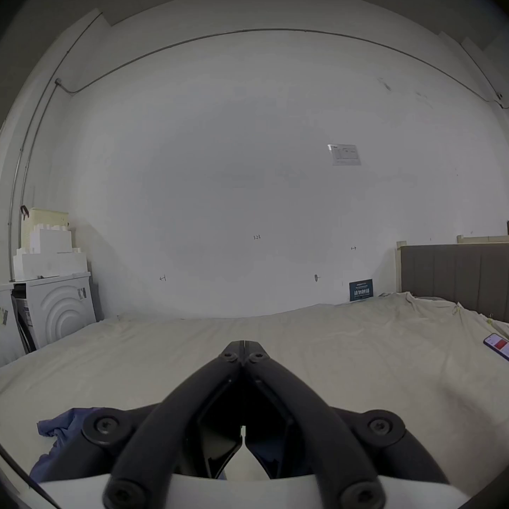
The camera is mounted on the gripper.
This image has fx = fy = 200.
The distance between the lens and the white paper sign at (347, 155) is 112.7cm.
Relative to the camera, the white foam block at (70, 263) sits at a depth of 103.8cm.
